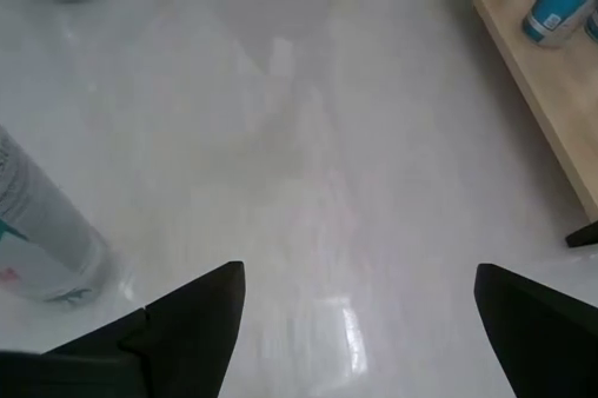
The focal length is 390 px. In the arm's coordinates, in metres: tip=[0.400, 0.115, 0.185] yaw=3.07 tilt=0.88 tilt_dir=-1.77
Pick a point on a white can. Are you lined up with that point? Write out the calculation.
White can: at (25, 245)
Where the gripper would land if lowered straight down: (303, 370)
Offset right in the image ≈ -0.139 m
Offset up in the image ≈ 0.034 m
Image right, in the arm's axes = (cos(yaw), sin(yaw)) = (cos(3.07), sin(3.07)) = (-0.997, 0.072)
Image up, in the arm's axes = (-sin(yaw), cos(yaw)) = (-0.072, -0.997)
Move = offset right × image right + offset up × image up = -0.139 × (-0.997, 0.072) + 0.034 × (-0.072, -0.997) = (0.136, -0.044) m
Target = tip + move = (0.400, 0.115) + (0.136, -0.044) = (0.536, 0.071) m
Length of the move = √(0.136² + (-0.044)²) = 0.143 m
Lined up (within 0.02 m)? 0.143 ≥ 0.02, so no
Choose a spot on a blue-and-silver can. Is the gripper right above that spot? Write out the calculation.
Blue-and-silver can: at (556, 17)
Where the gripper would land if lowered straight down: (303, 370)
Offset right in the image ≈ 0.235 m
Offset up in the image ≈ 0.324 m
Image right, in the arm's axes = (cos(yaw), sin(yaw)) = (cos(3.07), sin(3.07)) = (-0.997, 0.072)
Image up, in the arm's axes = (-sin(yaw), cos(yaw)) = (-0.072, -0.997)
Move = offset right × image right + offset up × image up = 0.235 × (-0.997, 0.072) + 0.324 × (-0.072, -0.997) = (-0.258, -0.306) m
Target = tip + move = (0.400, 0.115) + (-0.258, -0.306) = (0.142, -0.191) m
Length of the move = √((-0.258)² + (-0.306)²) = 0.400 m
Lined up (within 0.02 m)? 0.400 ≥ 0.02, so no
